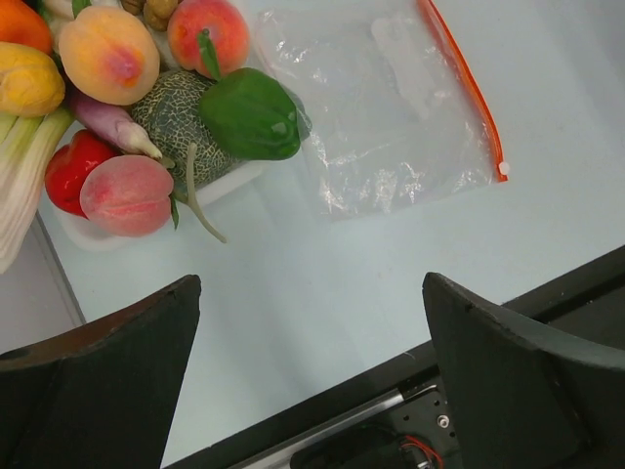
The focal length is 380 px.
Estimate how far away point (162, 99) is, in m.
0.354
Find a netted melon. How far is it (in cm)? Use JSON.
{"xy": [166, 112], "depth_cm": 35.4}
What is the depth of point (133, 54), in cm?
31.2
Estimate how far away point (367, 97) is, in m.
0.477
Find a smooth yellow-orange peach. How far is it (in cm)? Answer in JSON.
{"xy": [107, 49], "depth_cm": 30.3}
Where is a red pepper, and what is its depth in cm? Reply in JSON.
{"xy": [74, 160], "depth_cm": 34.7}
